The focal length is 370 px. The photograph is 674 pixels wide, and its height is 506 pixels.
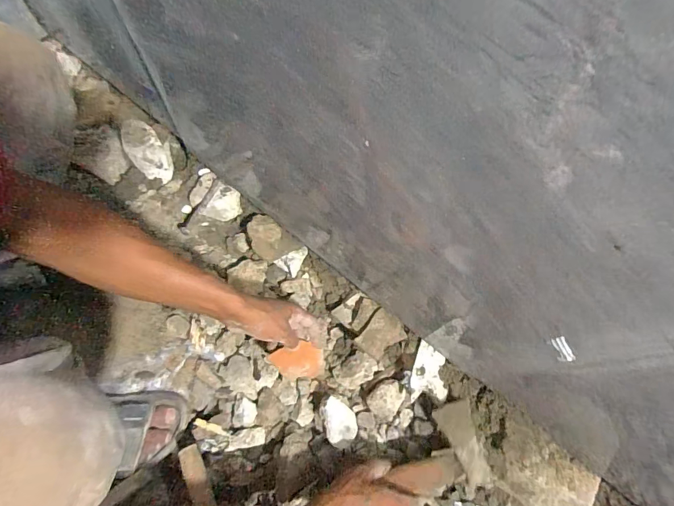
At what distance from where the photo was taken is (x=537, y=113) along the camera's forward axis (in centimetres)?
18.4

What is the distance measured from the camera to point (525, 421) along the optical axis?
1.705 ft

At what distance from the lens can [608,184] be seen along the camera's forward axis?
0.187 metres

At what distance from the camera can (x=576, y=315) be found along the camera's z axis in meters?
0.280

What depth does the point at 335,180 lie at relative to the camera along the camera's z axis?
70.1 cm

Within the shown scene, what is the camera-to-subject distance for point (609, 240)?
8.33 inches

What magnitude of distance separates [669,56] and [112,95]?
837 millimetres

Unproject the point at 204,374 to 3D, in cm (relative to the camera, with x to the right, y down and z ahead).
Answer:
(-20.3, 18.7, 57.5)

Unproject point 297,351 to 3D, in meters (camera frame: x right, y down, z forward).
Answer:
(-0.057, 0.142, 0.540)

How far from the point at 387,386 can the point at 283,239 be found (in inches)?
11.10

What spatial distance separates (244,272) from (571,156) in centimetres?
50.3

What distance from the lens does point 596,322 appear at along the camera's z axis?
10.68 inches

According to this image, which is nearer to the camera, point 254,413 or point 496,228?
point 496,228

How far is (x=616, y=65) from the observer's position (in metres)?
0.147

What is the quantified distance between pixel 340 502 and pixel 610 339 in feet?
1.094

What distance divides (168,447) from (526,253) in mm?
569

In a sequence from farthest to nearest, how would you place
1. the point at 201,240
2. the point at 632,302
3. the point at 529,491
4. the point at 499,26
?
1. the point at 201,240
2. the point at 529,491
3. the point at 632,302
4. the point at 499,26

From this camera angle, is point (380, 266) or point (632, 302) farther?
point (380, 266)

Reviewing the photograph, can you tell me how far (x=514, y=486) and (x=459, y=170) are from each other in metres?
0.497

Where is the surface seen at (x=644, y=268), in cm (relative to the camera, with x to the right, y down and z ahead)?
(17.4, 0.9, 21.2)

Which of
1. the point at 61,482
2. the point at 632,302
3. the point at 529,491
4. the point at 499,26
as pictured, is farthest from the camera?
the point at 529,491

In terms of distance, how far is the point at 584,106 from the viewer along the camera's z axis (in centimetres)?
16.7
